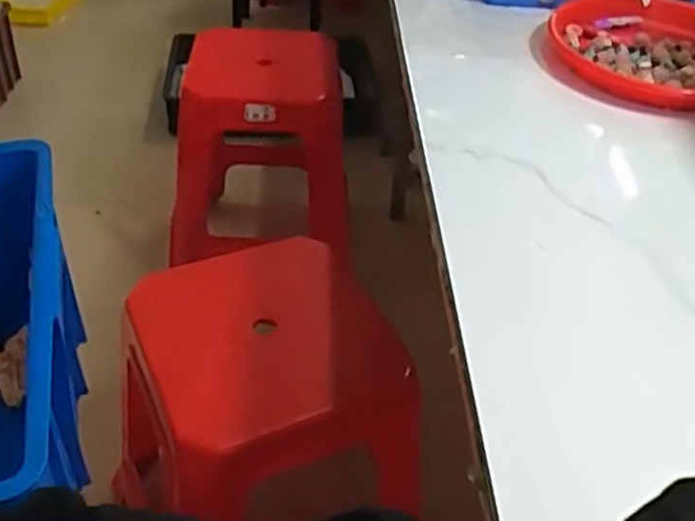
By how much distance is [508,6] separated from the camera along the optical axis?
3.322 feet

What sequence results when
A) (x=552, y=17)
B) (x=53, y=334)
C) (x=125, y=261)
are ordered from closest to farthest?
(x=53, y=334)
(x=552, y=17)
(x=125, y=261)

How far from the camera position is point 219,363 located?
3.074ft

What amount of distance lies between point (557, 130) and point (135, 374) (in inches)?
23.81

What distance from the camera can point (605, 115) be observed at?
2.696 feet

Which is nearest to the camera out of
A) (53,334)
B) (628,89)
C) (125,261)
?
(53,334)

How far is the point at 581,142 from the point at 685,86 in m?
0.172

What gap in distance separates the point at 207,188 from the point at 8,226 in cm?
108.3

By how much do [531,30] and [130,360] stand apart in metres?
0.679

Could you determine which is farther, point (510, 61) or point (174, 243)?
point (174, 243)

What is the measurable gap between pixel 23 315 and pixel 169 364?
7.17 inches

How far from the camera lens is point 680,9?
97.6 centimetres

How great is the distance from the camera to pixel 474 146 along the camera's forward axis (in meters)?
0.754

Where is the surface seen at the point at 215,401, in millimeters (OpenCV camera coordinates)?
(-160, 168, 910)

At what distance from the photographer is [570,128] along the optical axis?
791mm

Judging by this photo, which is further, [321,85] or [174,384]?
[321,85]

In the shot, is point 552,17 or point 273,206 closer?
point 552,17

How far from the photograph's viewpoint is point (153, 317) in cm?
95.7

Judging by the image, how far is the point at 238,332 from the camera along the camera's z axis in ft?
3.137

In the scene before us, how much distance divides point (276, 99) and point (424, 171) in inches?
29.85

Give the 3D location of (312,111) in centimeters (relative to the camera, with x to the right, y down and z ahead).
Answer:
(-6.8, -28.3, 141.1)

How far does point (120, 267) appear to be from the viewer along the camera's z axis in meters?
1.904

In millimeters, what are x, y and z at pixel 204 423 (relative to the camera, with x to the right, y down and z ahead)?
(-170, 192, 897)
